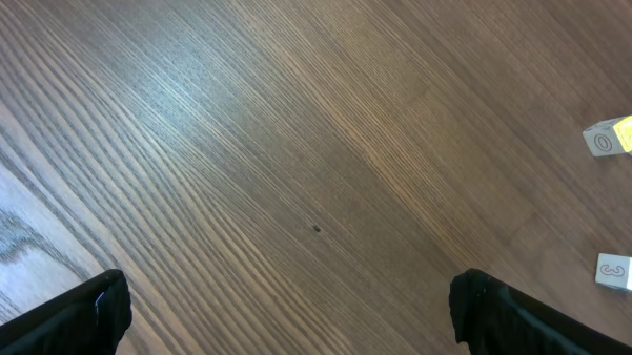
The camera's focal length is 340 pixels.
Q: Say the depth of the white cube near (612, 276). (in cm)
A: Its depth is about 33.2 cm.
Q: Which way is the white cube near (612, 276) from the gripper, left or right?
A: The white cube near (612, 276)? right.
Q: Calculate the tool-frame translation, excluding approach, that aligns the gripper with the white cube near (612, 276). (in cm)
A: Move the gripper 31.1 cm right and 17.1 cm down.
